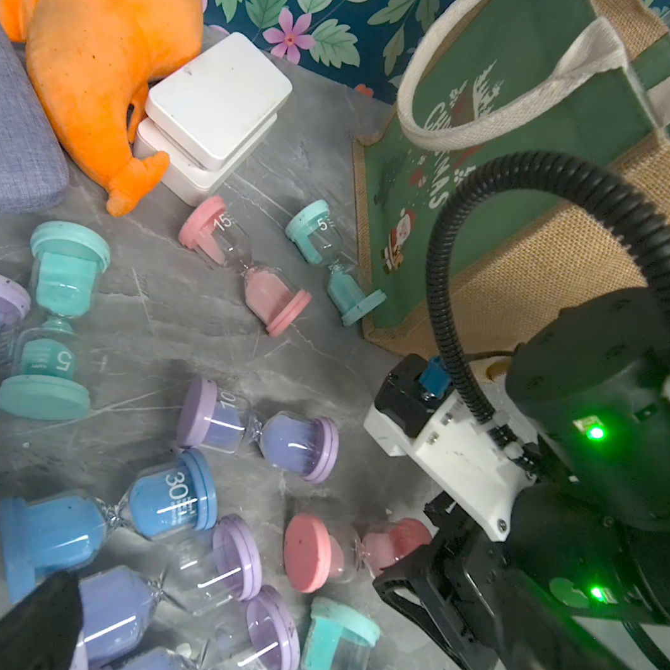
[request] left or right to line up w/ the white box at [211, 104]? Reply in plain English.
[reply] Relative to the end effector, the white box at [211, 104] falls on the left.
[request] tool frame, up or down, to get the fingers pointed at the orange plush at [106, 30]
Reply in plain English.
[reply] For pointing at the orange plush at [106, 30], the required vertical shift in the tool frame is up.
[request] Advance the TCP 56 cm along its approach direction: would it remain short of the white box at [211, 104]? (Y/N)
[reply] N
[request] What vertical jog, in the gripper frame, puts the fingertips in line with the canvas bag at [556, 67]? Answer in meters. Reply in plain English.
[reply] The up/down move of the end effector in its own frame that lines it up with the canvas bag at [556, 67] is 0.116 m up.
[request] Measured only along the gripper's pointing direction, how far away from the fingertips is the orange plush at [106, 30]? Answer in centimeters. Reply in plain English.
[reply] The axial distance from the jaws to the orange plush at [106, 30] is 27.7 cm.
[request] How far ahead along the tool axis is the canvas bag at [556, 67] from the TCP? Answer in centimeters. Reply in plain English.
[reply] Measured along the approach axis, the fingertips are short of the canvas bag at [556, 67] by 23.5 cm.
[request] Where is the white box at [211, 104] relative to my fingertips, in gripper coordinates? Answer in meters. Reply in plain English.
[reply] In the gripper frame, the offset from the fingertips to the white box at [211, 104] is 0.063 m left, 0.100 m up and 0.303 m forward.
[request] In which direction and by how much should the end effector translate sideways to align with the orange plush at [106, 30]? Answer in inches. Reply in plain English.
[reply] The side offset from the fingertips to the orange plush at [106, 30] works out to 4.9 in left.
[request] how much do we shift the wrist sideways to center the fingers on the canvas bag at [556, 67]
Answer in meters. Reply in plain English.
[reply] I need to move sideways to line up with the canvas bag at [556, 67], and the move is 0.157 m right.
